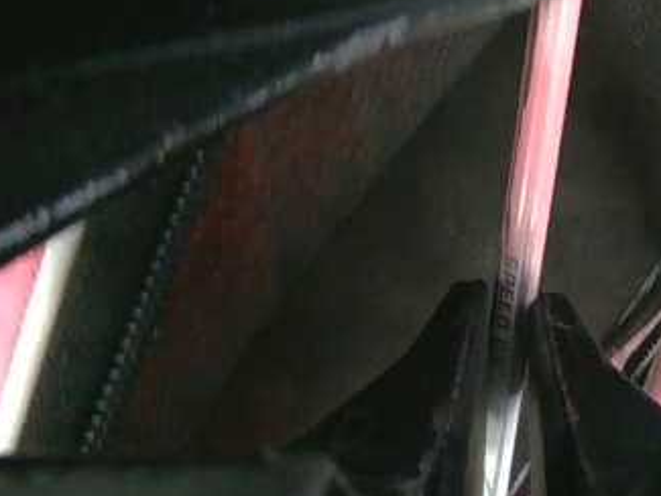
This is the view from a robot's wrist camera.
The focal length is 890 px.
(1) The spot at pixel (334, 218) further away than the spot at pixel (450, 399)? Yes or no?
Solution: Yes
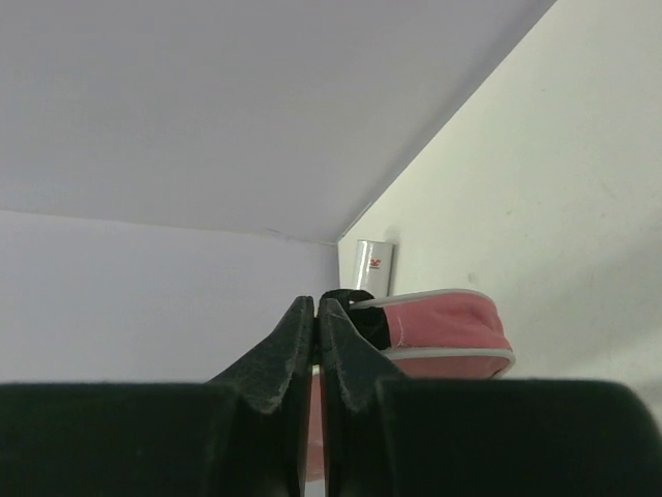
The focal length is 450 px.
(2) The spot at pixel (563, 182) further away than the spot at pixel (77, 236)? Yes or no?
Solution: No
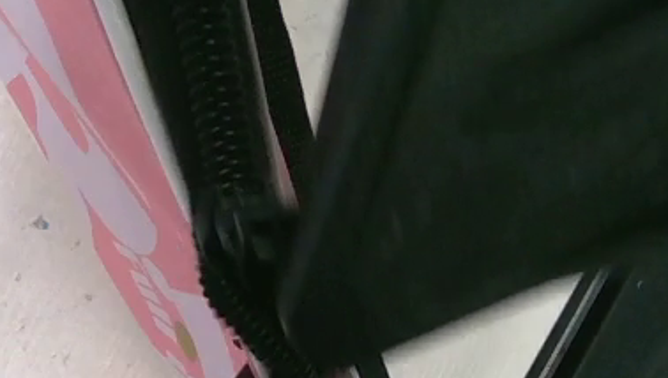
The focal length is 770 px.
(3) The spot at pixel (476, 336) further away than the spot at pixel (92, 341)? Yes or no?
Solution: Yes
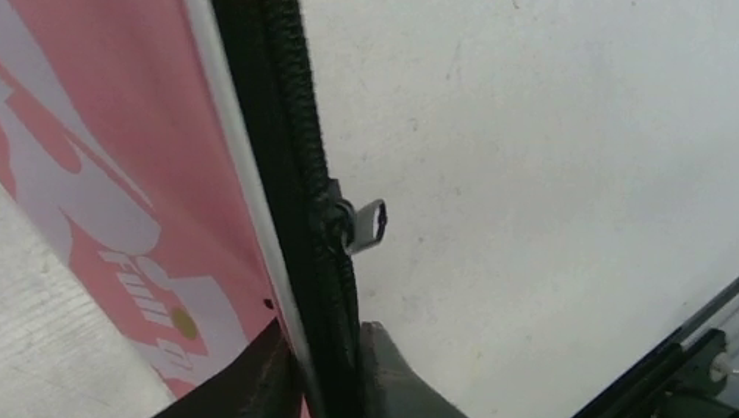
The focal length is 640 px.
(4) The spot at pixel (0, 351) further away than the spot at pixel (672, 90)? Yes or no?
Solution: No
